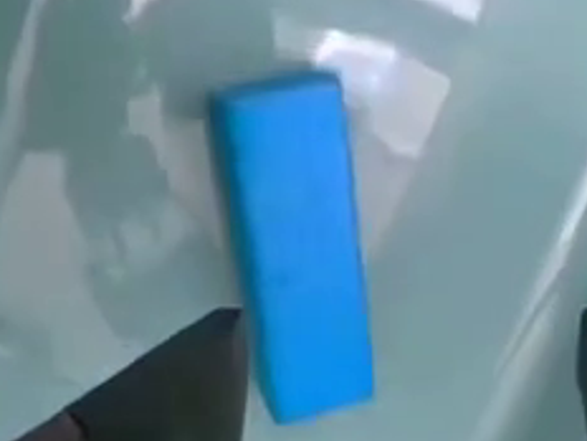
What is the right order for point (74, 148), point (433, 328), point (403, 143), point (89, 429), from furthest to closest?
point (433, 328) → point (403, 143) → point (74, 148) → point (89, 429)

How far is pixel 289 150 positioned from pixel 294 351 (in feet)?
0.144

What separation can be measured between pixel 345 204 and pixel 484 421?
93mm

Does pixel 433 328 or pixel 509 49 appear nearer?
pixel 509 49

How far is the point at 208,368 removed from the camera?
0.086 meters

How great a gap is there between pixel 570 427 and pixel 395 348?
47 mm

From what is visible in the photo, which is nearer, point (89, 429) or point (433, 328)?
point (89, 429)

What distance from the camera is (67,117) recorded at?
0.164 m

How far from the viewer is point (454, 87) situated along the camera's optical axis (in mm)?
190

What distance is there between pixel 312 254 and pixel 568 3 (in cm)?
8.8

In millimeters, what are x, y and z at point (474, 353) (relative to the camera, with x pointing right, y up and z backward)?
(48, -35, -218)

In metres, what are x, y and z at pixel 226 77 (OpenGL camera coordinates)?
(-0.014, 0.030, -0.171)

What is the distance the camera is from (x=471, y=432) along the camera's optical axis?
0.226m

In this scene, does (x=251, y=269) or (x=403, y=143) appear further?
(x=403, y=143)

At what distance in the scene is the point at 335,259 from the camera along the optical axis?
0.171m

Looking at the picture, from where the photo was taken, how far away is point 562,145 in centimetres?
20.4

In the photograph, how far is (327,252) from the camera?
17.0cm

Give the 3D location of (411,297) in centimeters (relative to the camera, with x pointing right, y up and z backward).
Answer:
(3.0, -1.9, -20.6)

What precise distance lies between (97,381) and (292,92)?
0.079 m

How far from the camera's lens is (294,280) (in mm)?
169

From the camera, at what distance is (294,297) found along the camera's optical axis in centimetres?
17.1

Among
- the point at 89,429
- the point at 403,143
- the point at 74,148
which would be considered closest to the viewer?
the point at 89,429
